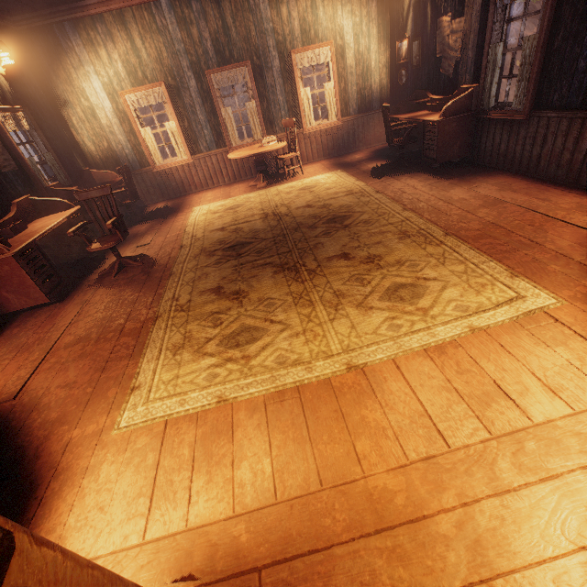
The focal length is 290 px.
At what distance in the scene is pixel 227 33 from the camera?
6.45 m

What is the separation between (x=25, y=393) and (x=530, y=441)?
390 centimetres

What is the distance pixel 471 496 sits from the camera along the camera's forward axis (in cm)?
142

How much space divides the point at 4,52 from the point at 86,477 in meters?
7.16

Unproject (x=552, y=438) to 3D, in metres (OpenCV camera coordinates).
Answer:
(1.37, 0.77, 1.55)

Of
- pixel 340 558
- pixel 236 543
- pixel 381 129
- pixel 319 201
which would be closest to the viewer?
pixel 340 558

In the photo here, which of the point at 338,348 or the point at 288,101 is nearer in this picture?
the point at 338,348

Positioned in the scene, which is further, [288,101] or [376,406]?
[288,101]

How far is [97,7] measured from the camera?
586 centimetres

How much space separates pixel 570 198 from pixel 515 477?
377 cm

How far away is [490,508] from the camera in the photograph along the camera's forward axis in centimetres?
137

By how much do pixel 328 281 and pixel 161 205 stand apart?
6.19 metres

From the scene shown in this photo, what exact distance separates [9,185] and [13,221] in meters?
0.79

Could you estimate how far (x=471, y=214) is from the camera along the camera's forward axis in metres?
3.79

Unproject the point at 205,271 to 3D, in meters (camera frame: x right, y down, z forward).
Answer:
(-1.16, -0.30, 3.87)

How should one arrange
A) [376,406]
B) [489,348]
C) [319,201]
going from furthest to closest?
[319,201] > [489,348] > [376,406]

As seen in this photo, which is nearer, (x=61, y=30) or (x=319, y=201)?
(x=319, y=201)

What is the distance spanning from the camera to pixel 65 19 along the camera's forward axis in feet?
19.2

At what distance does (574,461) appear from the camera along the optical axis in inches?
57.2

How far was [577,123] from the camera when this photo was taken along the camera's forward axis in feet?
11.8

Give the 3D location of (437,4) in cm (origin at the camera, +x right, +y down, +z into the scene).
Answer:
(260, -524, 532)

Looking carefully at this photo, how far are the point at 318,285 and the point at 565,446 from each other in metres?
2.12

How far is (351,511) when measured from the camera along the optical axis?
4.83ft
